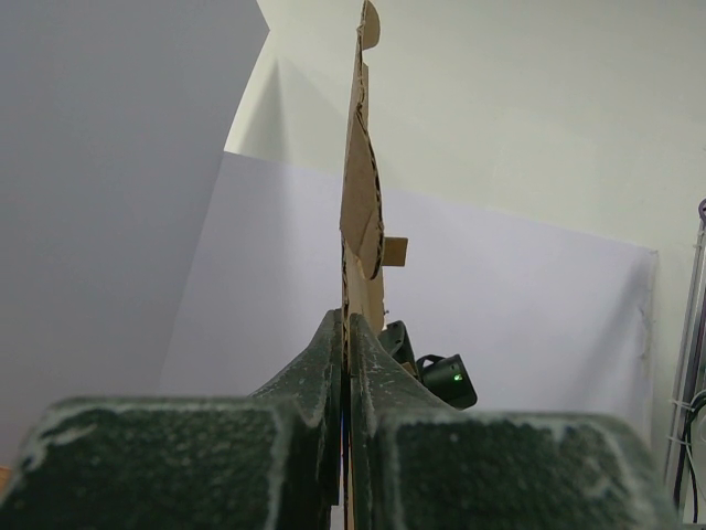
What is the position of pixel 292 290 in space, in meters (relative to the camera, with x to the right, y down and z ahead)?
(-0.129, 0.050, 0.946)

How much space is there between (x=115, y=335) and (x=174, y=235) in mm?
228

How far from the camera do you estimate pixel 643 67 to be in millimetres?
1019

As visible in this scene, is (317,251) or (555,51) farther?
(555,51)

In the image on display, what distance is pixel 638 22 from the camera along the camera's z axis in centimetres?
103.4

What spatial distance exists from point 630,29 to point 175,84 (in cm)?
105.4

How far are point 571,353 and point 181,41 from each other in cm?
97.5

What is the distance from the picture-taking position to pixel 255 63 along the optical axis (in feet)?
3.459

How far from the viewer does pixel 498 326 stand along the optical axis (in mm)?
915

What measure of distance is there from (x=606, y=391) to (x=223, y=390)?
801mm

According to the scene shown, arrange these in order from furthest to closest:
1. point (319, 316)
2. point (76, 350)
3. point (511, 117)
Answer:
point (511, 117), point (319, 316), point (76, 350)

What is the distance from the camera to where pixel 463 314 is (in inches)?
36.27

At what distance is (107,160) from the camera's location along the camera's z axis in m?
0.680

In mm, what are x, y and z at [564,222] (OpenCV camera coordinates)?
(475, -102, 961)

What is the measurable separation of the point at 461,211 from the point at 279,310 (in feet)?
1.508

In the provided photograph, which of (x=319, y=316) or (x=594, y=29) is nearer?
(x=319, y=316)

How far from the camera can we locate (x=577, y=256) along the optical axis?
942 mm

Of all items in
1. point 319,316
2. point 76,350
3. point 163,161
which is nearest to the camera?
point 76,350

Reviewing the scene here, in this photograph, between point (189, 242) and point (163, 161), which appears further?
point (189, 242)

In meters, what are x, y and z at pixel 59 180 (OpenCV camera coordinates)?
(-0.415, -0.124, 0.606)

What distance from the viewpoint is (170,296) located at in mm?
931

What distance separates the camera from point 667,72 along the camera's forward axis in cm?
101.4

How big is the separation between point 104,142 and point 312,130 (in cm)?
47.8
